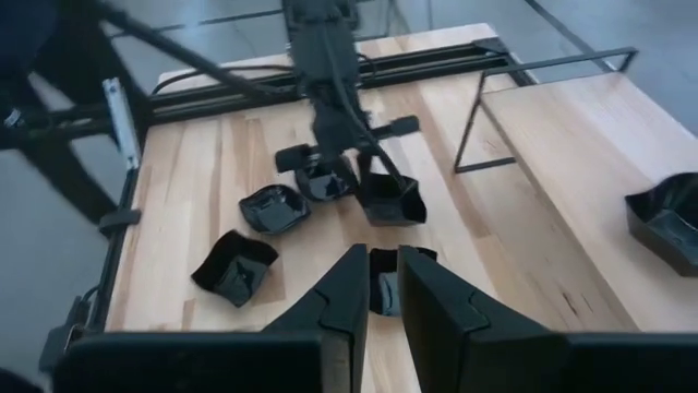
To line up with the pointed black dish at pixel (662, 209), the gripper must shift right.
In the gripper's forward direction, the gap from the tips to the pointed black dish at pixel (662, 209) measures 0.20 meters.
